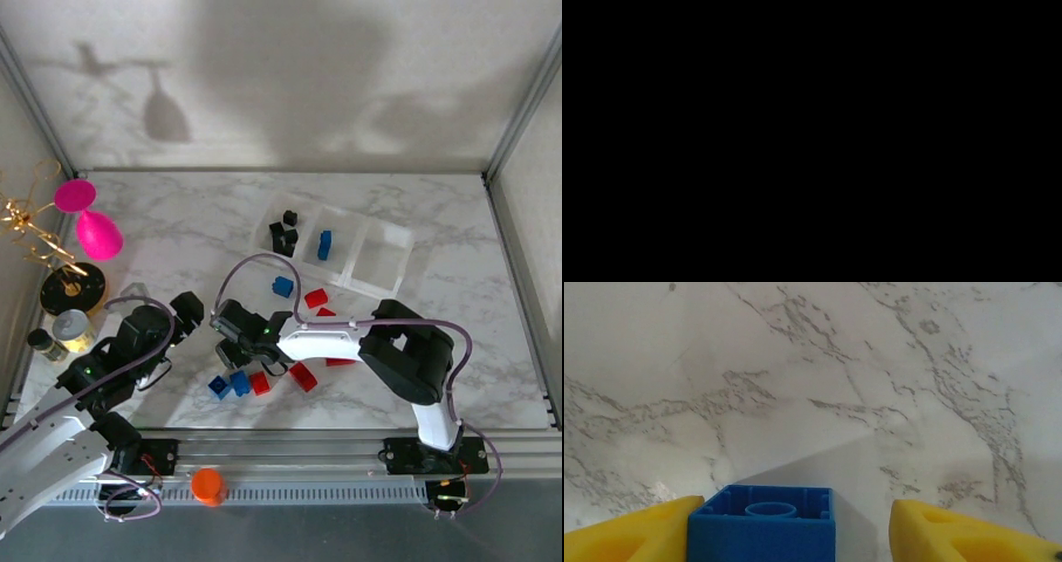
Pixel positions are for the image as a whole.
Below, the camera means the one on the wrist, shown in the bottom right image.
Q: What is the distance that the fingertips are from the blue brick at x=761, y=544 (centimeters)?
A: 1.9 centimeters
